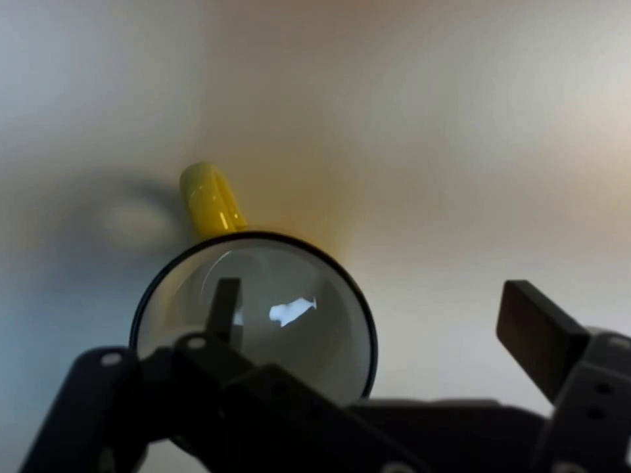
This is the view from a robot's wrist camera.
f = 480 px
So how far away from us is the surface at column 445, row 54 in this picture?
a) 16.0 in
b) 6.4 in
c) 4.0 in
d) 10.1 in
d)
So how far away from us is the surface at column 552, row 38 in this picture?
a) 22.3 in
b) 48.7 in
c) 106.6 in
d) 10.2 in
d)
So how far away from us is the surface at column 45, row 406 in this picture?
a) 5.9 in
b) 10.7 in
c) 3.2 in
b)
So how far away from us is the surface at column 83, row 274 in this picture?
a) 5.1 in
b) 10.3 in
b)
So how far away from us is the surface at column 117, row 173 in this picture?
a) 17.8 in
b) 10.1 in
b)
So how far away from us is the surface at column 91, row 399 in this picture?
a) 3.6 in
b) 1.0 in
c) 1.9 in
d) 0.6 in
a)
